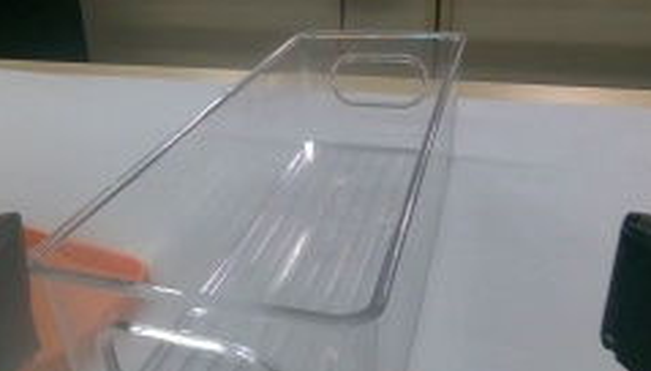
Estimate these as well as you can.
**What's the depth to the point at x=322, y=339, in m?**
0.134 metres

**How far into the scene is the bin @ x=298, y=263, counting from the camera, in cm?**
27.7 centimetres

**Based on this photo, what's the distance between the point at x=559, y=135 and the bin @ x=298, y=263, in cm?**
21.1 centimetres

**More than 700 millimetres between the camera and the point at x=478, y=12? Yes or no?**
yes

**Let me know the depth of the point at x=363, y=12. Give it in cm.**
156.2 centimetres

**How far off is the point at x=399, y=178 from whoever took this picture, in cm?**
34.7 centimetres

